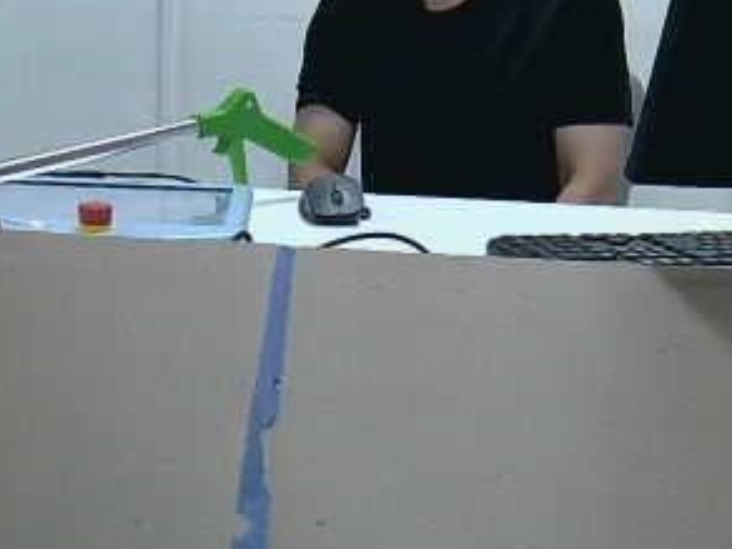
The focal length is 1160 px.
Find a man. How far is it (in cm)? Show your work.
Pixel: (472, 51)
Edges: (315, 15), (623, 32)
Size in pixels = √((623 − 315)² + (32 − 15)²) = 308 px
Actual size ≈ 43.7 cm
Distance from the camera = focal length × actual size / size in pixels = 1160 × 43.7 / 308 = 164.6 cm
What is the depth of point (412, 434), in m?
0.423
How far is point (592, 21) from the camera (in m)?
1.541
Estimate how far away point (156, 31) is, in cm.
240.2
